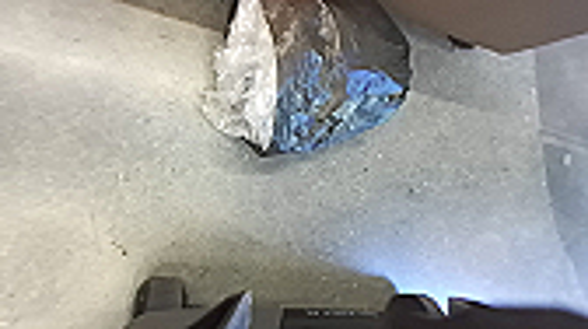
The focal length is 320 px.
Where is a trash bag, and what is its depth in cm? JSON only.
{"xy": [313, 64], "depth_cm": 49.3}
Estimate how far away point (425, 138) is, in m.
0.89
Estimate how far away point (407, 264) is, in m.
0.85
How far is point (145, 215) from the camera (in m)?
0.58
